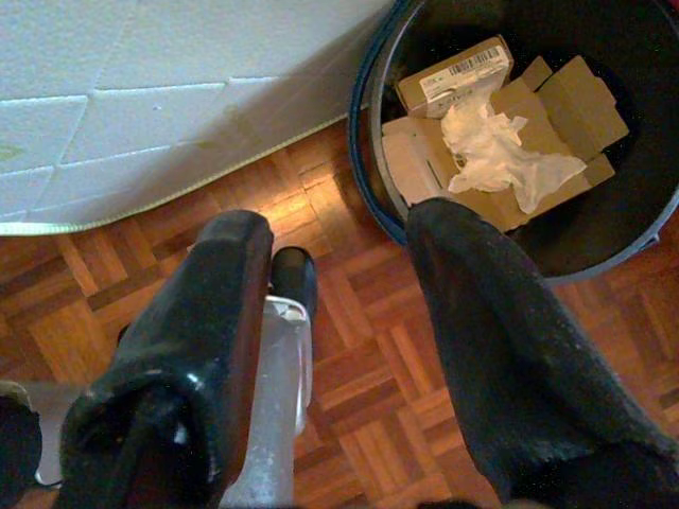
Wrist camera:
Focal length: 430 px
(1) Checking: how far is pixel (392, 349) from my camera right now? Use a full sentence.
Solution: Pixel (392, 349) sits 64.5 centimeters from the camera.
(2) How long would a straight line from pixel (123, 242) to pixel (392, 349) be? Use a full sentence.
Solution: The straight-line distance between pixel (123, 242) and pixel (392, 349) is 42.7 centimeters.
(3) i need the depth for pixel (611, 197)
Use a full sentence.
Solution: From the viewpoint of this photo, pixel (611, 197) is 40.5 centimeters away.
